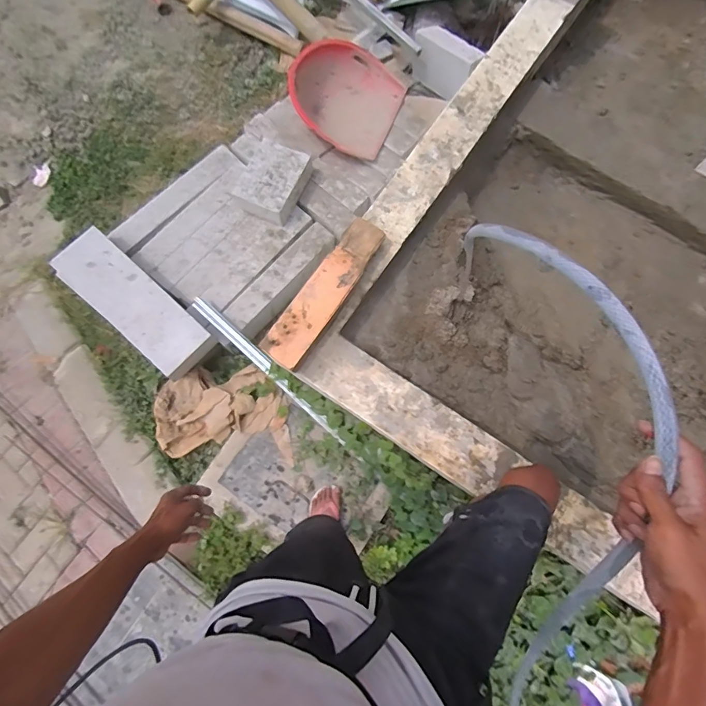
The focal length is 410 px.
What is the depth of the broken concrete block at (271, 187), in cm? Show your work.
Endpoints: (290, 148), (255, 216)
Real size ≈ 28.6 cm
Size in the image = √((290 − 255)² + (216 − 148)²) = 76 px
Depth = focal length × real size / size in the image = 410 × 28.6 / 76 = 154.3 cm
